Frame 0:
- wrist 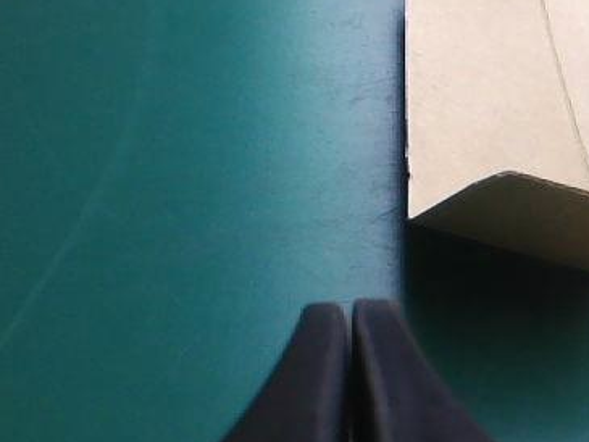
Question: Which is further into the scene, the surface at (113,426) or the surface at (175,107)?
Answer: Of the surface at (113,426) and the surface at (175,107), the one farther from the camera is the surface at (175,107).

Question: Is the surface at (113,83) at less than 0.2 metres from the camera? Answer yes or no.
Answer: no

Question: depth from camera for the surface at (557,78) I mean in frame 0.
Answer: In camera coordinates, the surface at (557,78) has a depth of 0.452 metres.

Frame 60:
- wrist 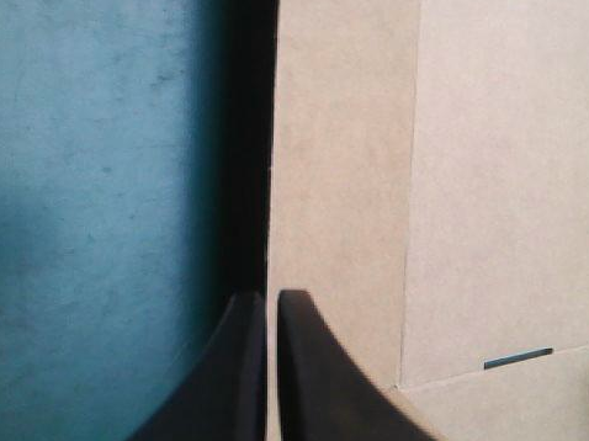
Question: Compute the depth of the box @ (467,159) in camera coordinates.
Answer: The box @ (467,159) appears at a camera distance of 0.306 metres.

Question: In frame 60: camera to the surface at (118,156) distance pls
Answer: The depth at the surface at (118,156) is 0.201 metres.

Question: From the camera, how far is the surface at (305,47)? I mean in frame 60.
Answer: The surface at (305,47) appears at a camera distance of 0.223 metres.

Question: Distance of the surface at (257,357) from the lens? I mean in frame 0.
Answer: The photo places the surface at (257,357) at a depth of 0.321 metres.

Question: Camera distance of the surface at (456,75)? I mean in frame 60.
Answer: The camera's distance to the surface at (456,75) comes out to 0.294 metres.

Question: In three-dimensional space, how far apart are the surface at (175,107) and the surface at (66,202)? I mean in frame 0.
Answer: Between the surface at (175,107) and the surface at (66,202), the distance is 0.084 metres.

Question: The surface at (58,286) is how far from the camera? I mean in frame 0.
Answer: The distance from the camera to the surface at (58,286) is 0.345 metres.

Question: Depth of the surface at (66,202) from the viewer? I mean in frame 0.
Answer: The camera sees the surface at (66,202) at a depth of 0.380 metres.

